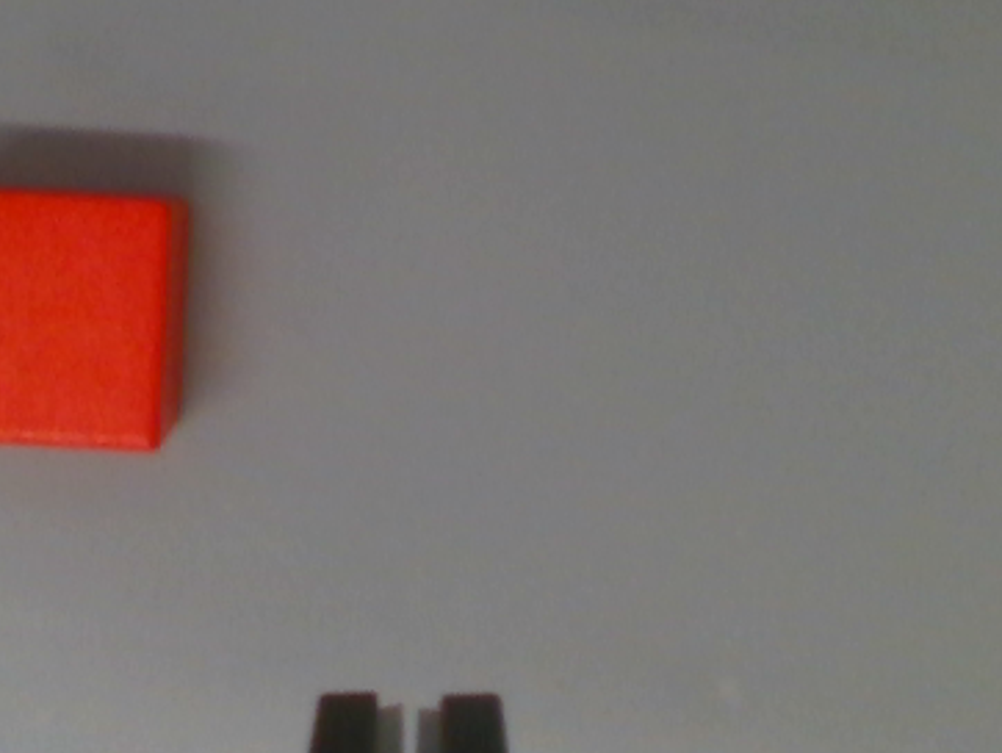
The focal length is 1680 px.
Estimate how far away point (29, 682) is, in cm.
31.5
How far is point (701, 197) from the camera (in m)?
0.31
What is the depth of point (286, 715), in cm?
31.4
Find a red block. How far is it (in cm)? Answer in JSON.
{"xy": [45, 333], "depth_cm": 29.2}
